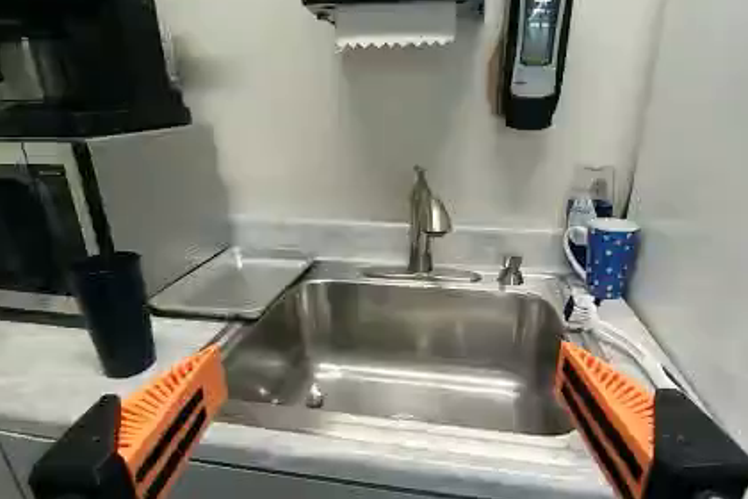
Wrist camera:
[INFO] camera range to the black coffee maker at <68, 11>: 68.8 centimeters
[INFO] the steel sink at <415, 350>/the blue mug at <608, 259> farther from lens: The steel sink
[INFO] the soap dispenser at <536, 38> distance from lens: 75.6 centimeters
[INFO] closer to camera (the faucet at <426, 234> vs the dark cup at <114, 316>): The dark cup
